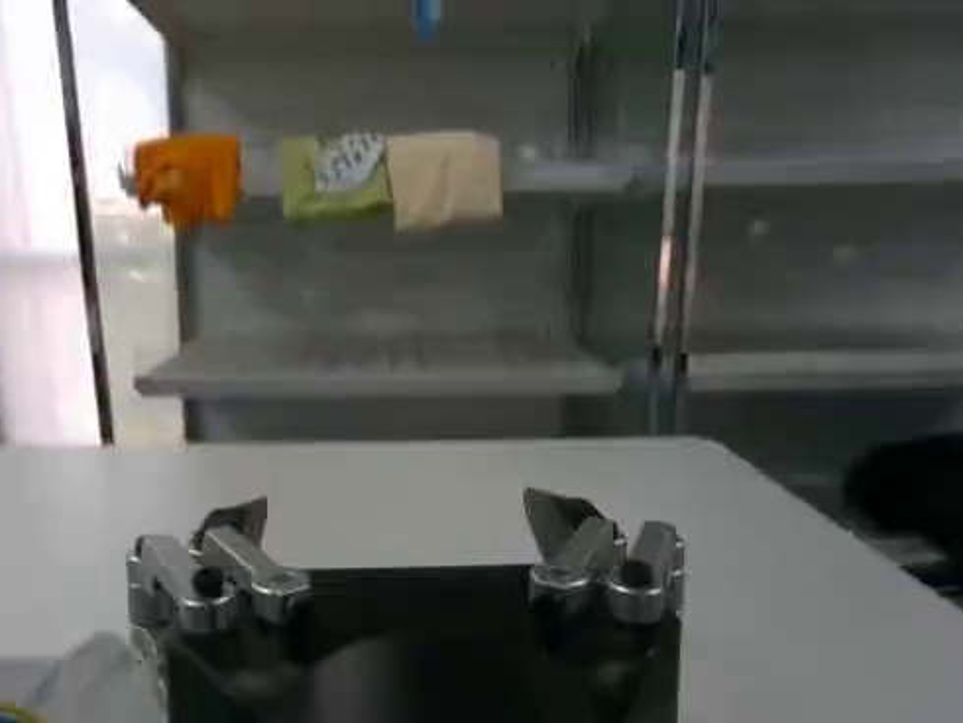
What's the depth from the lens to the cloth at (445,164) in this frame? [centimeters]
About 112.3 centimeters.
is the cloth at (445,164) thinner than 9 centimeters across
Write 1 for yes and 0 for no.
0
